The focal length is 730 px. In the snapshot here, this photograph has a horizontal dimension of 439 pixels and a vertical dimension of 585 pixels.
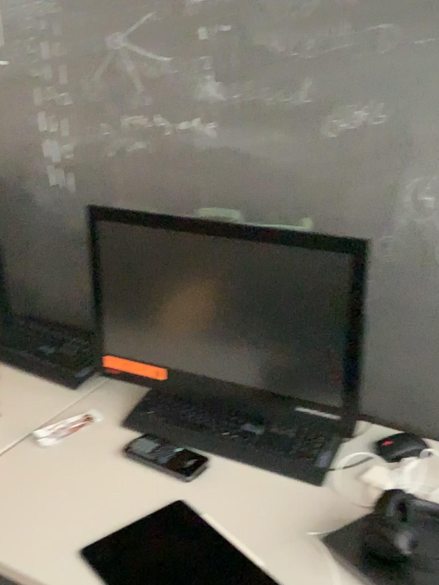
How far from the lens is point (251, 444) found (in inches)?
58.1

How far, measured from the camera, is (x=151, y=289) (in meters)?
1.49

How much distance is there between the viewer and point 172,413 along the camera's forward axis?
1.56 meters

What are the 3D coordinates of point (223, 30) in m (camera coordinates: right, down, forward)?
(0.01, -0.53, 1.47)

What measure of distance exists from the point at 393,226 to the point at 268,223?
256 millimetres

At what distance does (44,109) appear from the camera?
1.78m

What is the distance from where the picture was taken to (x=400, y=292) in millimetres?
1470

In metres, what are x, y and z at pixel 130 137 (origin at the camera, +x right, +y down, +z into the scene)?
(-0.20, -0.36, 1.68)

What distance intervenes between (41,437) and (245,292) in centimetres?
53

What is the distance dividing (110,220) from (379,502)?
77 cm

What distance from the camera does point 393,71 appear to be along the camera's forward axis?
4.35ft

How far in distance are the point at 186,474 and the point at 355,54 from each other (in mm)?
850

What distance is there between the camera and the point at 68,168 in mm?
1802

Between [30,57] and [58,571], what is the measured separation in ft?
3.87

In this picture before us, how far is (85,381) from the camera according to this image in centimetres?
173

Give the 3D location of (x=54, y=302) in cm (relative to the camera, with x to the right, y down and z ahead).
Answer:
(-45, 3, 199)

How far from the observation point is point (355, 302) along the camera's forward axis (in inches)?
53.0
